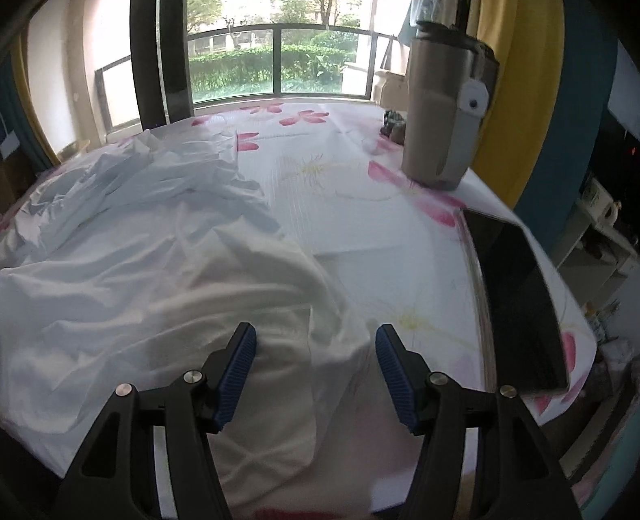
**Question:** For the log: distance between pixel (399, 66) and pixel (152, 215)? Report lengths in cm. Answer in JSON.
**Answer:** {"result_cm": 204.0}

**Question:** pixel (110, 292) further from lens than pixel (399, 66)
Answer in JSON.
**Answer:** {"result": false}

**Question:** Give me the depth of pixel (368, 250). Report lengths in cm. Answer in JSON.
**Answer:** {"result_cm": 16.6}

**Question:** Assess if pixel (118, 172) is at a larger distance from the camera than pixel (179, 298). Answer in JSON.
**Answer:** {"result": true}

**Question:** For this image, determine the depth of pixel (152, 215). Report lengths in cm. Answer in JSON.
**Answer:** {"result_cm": 18.8}

